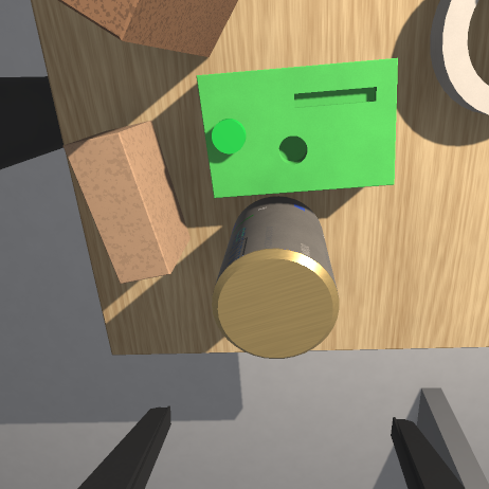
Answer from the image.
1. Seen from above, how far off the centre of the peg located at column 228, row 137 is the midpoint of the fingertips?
2.5 inches.
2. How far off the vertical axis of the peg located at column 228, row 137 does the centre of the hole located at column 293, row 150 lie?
1.7 inches.
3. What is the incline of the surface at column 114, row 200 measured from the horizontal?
0°.
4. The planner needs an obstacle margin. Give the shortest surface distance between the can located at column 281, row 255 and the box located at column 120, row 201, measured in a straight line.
1.4 inches.
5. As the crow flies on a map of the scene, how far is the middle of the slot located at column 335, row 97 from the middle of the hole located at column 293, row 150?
1.7 inches.
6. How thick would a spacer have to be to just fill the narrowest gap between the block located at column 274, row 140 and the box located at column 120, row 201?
1.5 inches.
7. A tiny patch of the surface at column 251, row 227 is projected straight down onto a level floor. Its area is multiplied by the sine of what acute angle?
0°.
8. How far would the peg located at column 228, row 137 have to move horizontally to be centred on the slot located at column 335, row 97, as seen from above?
2.8 inches.
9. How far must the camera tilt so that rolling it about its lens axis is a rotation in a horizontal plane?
24°.
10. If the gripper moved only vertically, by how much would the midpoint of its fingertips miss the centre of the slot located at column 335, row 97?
3.3 inches.
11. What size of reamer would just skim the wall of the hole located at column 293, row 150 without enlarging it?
0.7 inches.
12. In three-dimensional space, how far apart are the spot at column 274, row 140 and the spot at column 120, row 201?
4.2 inches.
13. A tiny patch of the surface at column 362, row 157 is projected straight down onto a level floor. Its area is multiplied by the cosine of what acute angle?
0°.
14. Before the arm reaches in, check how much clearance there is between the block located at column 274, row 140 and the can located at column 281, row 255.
0.4 inches.
